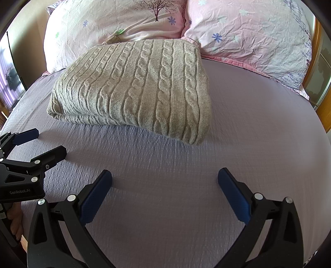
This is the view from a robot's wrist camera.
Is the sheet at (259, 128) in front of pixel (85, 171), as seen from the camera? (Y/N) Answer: N
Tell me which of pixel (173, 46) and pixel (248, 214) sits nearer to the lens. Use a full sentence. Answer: Checking pixel (173, 46) against pixel (248, 214), the one with less depth is pixel (248, 214).
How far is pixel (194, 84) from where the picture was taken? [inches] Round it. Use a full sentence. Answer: The depth at pixel (194, 84) is 5 inches.
